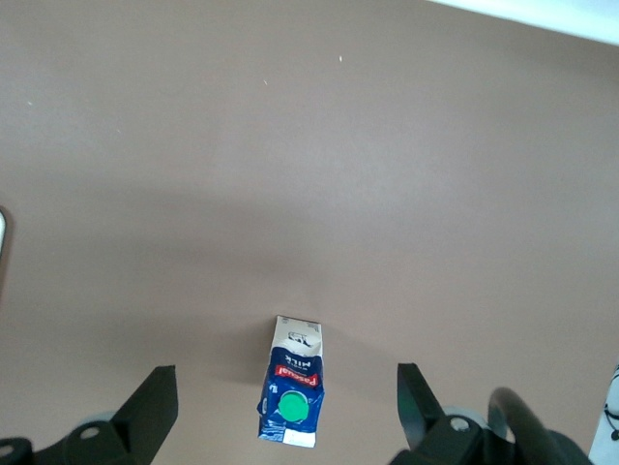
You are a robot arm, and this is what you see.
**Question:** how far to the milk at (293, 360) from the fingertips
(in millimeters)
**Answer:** 347 millimeters

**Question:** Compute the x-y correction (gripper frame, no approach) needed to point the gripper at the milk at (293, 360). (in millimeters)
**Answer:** left by 11 millimeters; down by 145 millimeters

